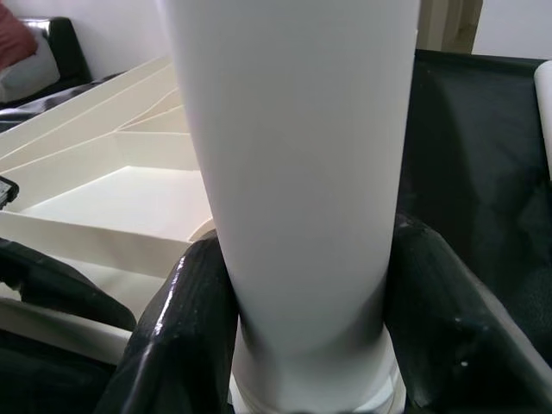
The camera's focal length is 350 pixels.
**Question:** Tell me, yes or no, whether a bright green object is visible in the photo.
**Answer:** No, nothing bright green is visible.

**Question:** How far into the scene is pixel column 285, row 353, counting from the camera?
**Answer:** Roughly 2.9 inches.

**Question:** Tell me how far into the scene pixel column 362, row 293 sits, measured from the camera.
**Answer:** Roughly 2.6 inches.

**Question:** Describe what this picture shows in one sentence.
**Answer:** Two black gripper fingers are around a smooth white tube, with off-white tray-like panels to the left and a black surface behind.

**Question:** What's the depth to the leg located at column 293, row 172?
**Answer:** Roughly 2.2 inches.

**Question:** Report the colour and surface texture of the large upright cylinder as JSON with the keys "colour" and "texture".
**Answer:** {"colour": "white", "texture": "smooth and plain"}

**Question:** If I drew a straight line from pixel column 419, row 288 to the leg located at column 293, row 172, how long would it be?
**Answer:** Roughly 1.2 inches.

